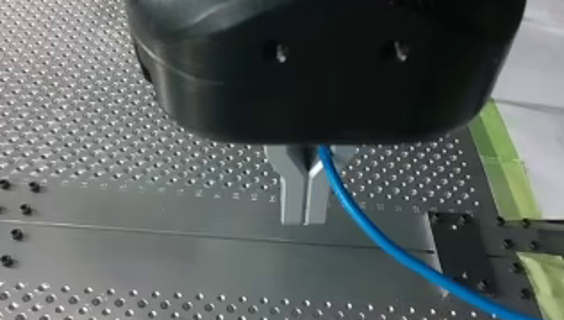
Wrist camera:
If you measured straight from the desk located at x=59, y=88 to the point at x=504, y=251 with a ruler, what would you get?
Answer: Somewhere around 54.5 centimeters.
If you measured straight from the point at x=509, y=285 to the point at x=102, y=238 with a ruler, what would you get?
Answer: Somewhere around 40.6 centimeters.
If you measured straight from the point at x=420, y=308 to the point at x=557, y=9 with a ruler, what would you get?
Answer: Somewhere around 72.2 centimeters.
If you measured straight from the point at x=113, y=193 to the point at x=513, y=149 with a ruler, what would you get?
Answer: Somewhere around 48.6 centimeters.
